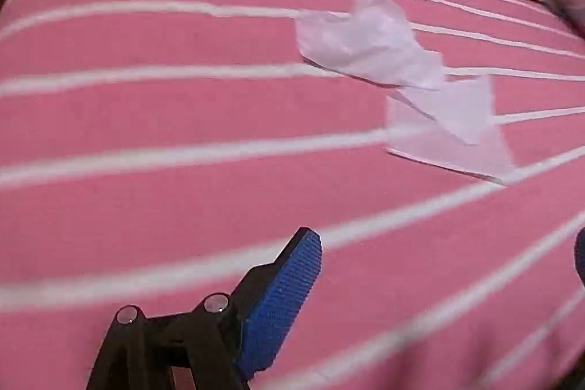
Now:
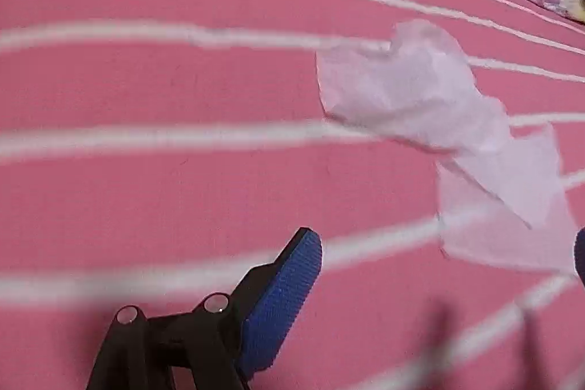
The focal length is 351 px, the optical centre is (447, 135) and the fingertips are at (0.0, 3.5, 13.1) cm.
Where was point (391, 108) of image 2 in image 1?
[348, 53]
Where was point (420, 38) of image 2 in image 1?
[371, 5]
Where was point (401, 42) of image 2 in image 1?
[358, 10]
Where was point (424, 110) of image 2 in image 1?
[374, 54]
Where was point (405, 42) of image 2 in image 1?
[361, 10]
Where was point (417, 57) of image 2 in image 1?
[369, 19]
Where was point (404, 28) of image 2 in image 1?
[361, 1]
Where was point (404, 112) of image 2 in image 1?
[359, 56]
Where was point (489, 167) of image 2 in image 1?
[428, 99]
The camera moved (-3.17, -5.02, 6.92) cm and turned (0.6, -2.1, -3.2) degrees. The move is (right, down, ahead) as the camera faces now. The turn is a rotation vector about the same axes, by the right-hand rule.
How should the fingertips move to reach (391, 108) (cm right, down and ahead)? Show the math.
Match in image 1: (348, 53)
Lens distortion: too large to triangulate
Depth by eye: about 20.1 cm
Right of the camera = (x - centre x) * depth / focal length = (391 - 447) * 20.1 / 351 = -3.2 cm
Down from the camera = (y - centre y) * depth / focal length = (108 - 135) * 20.1 / 351 = -1.5 cm
Offset = (right, down, depth) - fingertips = (-3.2, -1.5, 20.1) - (0.0, 3.5, 13.1) = (-3.2, -5.0, 7.0) cm
If I closed now, would that point be between the fingertips? no
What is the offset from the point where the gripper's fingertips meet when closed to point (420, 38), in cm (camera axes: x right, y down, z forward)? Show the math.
Match in image 1: (371, 5)
Lens distortion: too large to triangulate
Depth by eye: about 22.9 cm
Right of the camera: about -1.8 cm
Down from the camera: about -6.6 cm
Offset = (right, down, depth) - fingertips = (-1.8, -6.6, 22.9) - (0.0, 3.5, 13.1) = (-1.8, -10.1, 9.8) cm
If I closed now, would that point be between the fingertips? no
